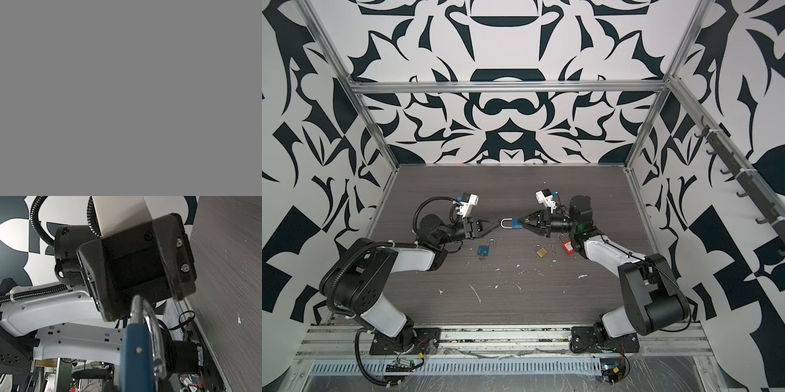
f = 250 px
How far away from the viewer does pixel column 64, row 287 sit, in centimetres? Around 38.2 centimeters
is pixel column 12, row 242 nearer to camera compared to pixel column 233, row 343 No
Estimate the distance from the camera to pixel column 19, row 232. Report lengths in centimetres. Around 72.0 centimeters
how far away is pixel column 80, row 292 from the camera in this shot
Report lengths in centimetres. Around 37.6 centimeters
